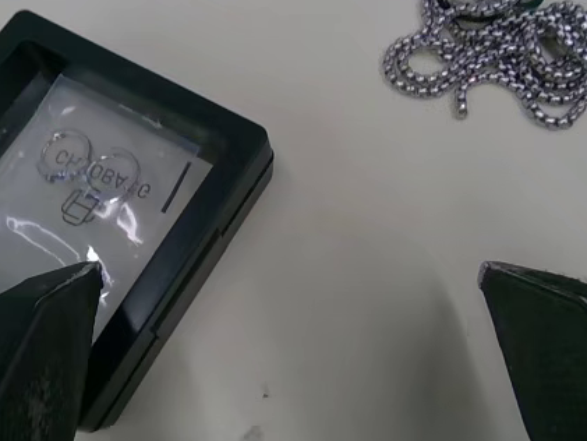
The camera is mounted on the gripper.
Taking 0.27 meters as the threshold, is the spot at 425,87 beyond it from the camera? no
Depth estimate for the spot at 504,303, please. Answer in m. 0.10 meters
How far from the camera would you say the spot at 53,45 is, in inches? 5 inches
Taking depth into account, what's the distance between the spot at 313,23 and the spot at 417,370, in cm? 9 centimeters
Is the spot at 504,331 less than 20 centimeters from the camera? yes
